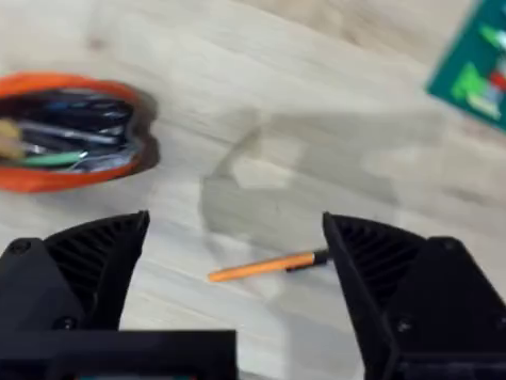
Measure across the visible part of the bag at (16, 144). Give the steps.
Actual size ≈ 9.7 cm
Opposite edges: (16, 75), (16, 190)
Size in the image = 190 − 75 = 115 px
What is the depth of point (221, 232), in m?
0.415
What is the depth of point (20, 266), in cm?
13.4
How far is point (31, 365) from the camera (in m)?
0.100
